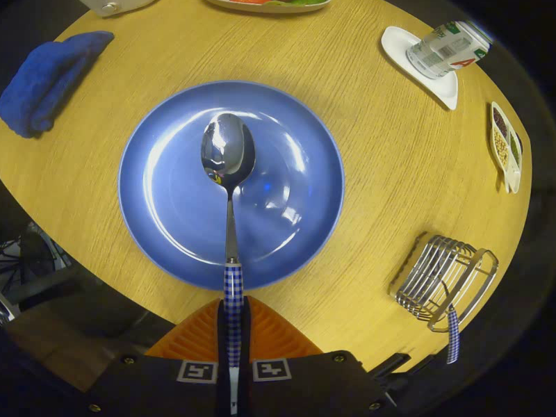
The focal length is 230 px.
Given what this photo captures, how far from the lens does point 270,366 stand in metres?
0.063

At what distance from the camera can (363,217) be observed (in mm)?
231

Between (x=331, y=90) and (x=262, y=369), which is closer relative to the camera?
(x=262, y=369)

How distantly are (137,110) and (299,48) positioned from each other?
0.205 metres

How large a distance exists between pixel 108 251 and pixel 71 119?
208mm

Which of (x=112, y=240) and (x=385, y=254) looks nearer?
(x=112, y=240)

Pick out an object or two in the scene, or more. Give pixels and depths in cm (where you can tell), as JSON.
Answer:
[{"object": "blue plate", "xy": [160, 188], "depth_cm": 19.6}, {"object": "wire cutlery holder", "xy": [438, 281]}, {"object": "blue cloth", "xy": [53, 80]}, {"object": "small divided dish", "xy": [507, 146]}, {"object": "spoon", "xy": [227, 154]}, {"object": "can", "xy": [445, 49]}]

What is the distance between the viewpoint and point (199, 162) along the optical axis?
0.652 ft

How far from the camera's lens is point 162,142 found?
0.187 m

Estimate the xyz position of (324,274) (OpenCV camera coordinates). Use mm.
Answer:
(53, 81, 233)

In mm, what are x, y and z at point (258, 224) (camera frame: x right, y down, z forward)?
(-18, 17, 212)

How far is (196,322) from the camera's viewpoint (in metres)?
0.100

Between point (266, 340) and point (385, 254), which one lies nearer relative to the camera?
point (266, 340)

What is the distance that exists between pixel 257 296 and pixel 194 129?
205mm

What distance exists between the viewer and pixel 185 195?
0.659 ft

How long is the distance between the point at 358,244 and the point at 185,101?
23.8 centimetres

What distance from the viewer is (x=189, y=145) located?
0.637 ft

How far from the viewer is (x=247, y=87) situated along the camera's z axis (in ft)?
0.590
